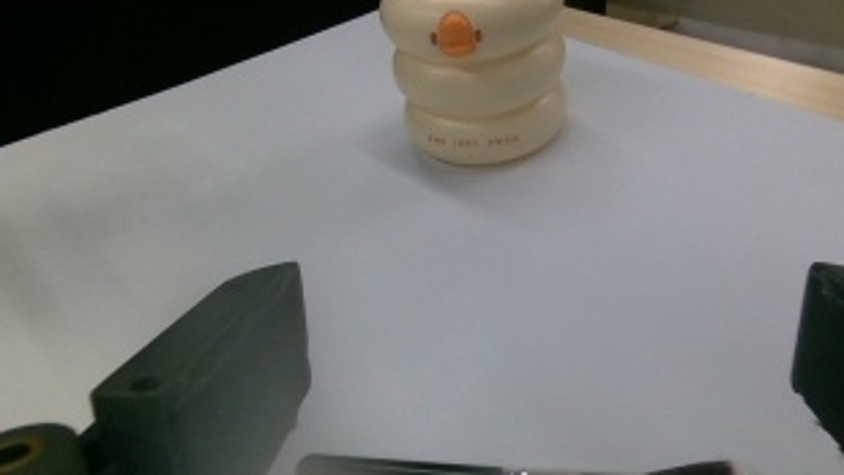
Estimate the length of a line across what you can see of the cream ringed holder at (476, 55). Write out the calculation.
True span ≈ 9.9 cm
Edges: (391, 59), (563, 55)
Span in pixels = √((563 − 391)² + (59 − 55)²) = 172 px
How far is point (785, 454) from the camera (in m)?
0.20
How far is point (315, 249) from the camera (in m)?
0.32
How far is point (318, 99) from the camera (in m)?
0.46
